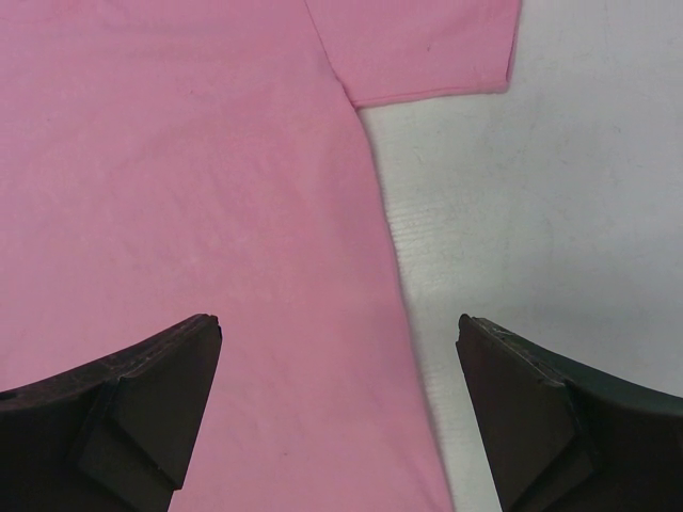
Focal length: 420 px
the point at (125, 46) compared to the point at (438, 281), nearer	the point at (438, 281)
the point at (217, 121) → the point at (360, 203) length	4.8 inches
distance from camera to the point at (217, 121)	11.8 inches
depth to the point at (574, 111)	9.5 inches
depth of the point at (635, 482)	2.4 inches
camera-to-point at (360, 203) distance	10.7 inches
